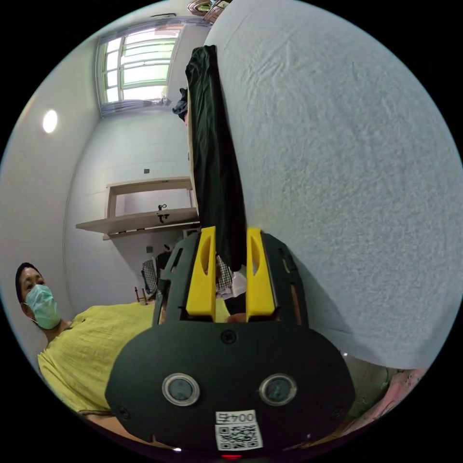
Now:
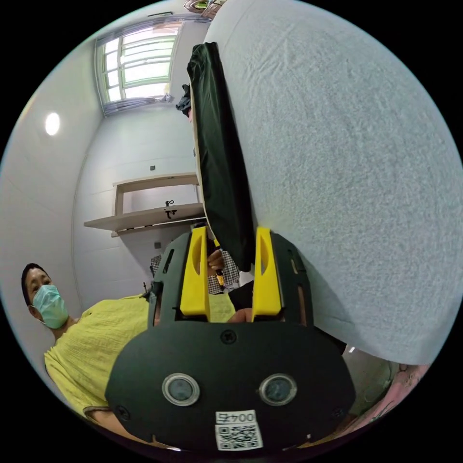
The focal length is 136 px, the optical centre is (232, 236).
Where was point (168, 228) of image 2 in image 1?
[160, 232]
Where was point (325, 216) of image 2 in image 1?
[329, 225]
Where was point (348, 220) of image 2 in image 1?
[354, 229]
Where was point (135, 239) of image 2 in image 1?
[127, 243]
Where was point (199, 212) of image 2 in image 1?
[192, 217]
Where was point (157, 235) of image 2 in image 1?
[149, 239]
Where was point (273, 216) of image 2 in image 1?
[271, 223]
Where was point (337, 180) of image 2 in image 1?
[342, 186]
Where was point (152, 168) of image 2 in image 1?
[146, 171]
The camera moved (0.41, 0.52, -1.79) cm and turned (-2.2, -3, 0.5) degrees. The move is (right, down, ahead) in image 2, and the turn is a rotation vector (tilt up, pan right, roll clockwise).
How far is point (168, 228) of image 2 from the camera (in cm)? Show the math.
Same point in image 1: (160, 232)
Lens distortion: too large to triangulate
Depth ≈ 305.4 cm
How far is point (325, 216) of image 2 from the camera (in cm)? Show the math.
Same point in image 1: (329, 225)
Lens distortion: too large to triangulate
Depth ≈ 15.2 cm
